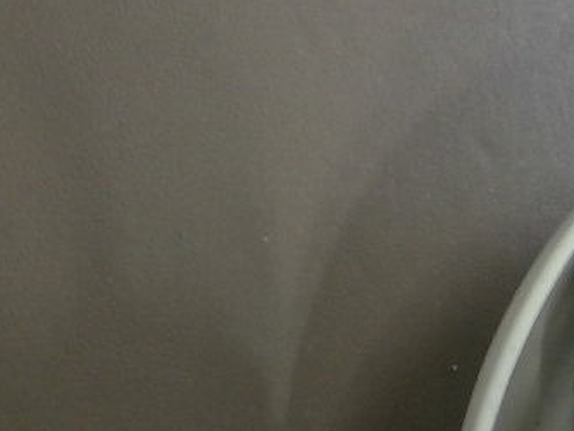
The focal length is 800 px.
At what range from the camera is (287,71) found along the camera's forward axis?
16.5 cm

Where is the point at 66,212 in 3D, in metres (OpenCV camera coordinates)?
(-0.040, -0.001, 0.153)

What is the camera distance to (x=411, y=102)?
17.5cm

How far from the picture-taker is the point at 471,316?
0.181 metres

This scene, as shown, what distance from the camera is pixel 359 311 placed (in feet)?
0.564

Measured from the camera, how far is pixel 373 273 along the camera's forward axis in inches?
6.81

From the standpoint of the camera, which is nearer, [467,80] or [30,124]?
[30,124]

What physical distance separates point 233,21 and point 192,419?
78 mm

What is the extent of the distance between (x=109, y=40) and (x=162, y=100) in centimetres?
1.5

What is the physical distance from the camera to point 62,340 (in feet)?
0.503

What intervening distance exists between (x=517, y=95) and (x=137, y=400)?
0.350 feet

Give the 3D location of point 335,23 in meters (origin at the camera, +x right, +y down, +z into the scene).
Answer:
(0.010, -0.041, 0.169)

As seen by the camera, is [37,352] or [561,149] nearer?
[37,352]

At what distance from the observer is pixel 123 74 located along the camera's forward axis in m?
0.155

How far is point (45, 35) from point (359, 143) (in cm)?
6.5

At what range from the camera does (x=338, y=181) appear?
0.170 meters

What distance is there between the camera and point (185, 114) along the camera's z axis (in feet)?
0.521

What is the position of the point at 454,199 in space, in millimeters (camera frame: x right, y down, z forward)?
(38, -4, 179)

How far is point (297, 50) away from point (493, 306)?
7.4 cm

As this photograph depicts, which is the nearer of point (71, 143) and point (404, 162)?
point (71, 143)

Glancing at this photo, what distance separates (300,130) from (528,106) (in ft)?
0.191
